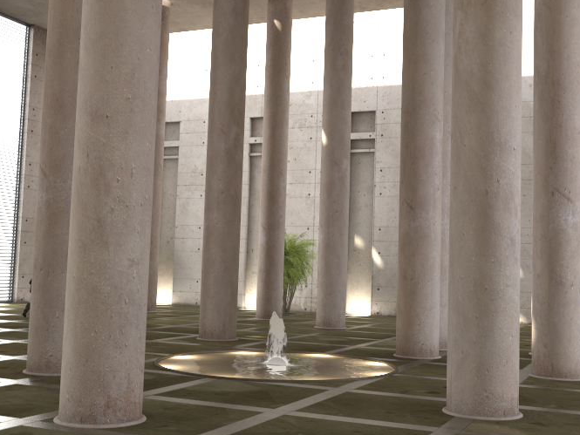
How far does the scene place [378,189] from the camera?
1084 inches

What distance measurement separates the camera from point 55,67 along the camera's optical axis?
11.0 m

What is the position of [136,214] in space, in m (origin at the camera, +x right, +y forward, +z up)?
(-1.51, 7.65, 0.03)

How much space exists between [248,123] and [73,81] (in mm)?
19185

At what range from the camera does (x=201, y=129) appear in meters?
30.9

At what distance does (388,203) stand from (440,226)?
12934 millimetres

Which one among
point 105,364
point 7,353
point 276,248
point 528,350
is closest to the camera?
point 105,364

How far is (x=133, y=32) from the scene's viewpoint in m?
7.68

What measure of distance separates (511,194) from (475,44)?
1.75m

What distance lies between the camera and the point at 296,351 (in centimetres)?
1449

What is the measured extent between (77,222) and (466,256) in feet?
13.6

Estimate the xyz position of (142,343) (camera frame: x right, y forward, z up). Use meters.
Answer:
(-1.46, 7.75, -1.25)

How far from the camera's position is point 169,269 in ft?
103

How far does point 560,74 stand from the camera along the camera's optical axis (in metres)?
12.0

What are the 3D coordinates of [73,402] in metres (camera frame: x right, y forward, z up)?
(-2.05, 7.43, -1.75)

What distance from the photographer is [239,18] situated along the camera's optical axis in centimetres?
1684

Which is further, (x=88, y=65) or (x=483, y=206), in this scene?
(x=483, y=206)

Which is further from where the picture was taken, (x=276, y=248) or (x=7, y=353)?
(x=276, y=248)

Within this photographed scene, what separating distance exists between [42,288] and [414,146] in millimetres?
7135

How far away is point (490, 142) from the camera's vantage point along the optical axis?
851cm

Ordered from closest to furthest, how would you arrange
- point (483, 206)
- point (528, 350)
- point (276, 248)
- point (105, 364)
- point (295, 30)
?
point (105, 364) → point (483, 206) → point (528, 350) → point (276, 248) → point (295, 30)

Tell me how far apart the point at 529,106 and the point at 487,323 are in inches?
738

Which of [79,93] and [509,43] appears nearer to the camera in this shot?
[79,93]
